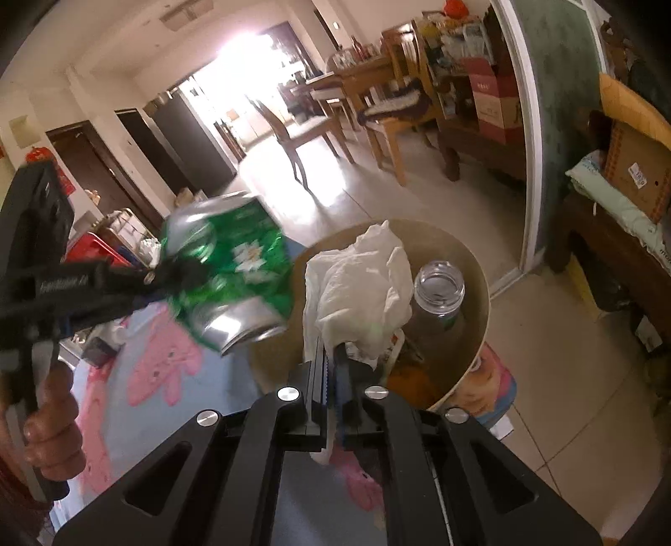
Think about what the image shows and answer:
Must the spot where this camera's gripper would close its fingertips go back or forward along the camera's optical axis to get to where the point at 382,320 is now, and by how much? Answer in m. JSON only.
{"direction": "back", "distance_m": 0.020}

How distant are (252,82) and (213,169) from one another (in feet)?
7.132

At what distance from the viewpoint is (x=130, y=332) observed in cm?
31.8

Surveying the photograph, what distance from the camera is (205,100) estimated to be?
3490 mm

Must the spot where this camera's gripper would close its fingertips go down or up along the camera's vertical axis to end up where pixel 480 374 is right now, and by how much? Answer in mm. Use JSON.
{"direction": "down", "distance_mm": 93}

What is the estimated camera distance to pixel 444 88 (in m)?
0.932

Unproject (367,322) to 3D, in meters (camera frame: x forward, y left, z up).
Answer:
(0.108, -0.017, -0.017)

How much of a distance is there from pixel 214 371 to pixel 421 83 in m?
1.679

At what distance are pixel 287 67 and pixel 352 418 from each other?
18.531 feet

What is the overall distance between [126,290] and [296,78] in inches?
214.59

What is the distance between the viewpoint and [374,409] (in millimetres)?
73

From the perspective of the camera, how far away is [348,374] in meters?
0.091

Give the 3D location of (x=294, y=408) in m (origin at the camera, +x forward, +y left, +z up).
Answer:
(0.073, 0.011, -0.039)

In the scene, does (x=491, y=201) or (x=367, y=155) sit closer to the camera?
(x=491, y=201)

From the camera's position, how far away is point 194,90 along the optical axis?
3.193 m

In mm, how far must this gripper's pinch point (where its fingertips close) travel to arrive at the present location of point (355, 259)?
50

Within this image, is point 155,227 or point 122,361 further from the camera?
point 155,227

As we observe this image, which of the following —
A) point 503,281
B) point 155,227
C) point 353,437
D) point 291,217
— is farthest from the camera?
point 155,227

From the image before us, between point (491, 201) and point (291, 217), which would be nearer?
point (491, 201)

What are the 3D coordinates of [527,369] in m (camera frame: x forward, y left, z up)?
(0.585, -0.612, -0.266)

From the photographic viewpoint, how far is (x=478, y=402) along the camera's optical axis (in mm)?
282

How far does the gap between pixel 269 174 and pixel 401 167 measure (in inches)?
75.55

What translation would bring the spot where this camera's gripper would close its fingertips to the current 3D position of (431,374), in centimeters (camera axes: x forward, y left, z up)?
(5.6, -8.1, -3.7)

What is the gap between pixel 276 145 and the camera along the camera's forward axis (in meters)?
3.696

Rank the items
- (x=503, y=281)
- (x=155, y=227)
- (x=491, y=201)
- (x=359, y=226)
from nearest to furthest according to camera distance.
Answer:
(x=359, y=226)
(x=503, y=281)
(x=491, y=201)
(x=155, y=227)

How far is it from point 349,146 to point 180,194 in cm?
222.1

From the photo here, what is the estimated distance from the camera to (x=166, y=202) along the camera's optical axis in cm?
267.7
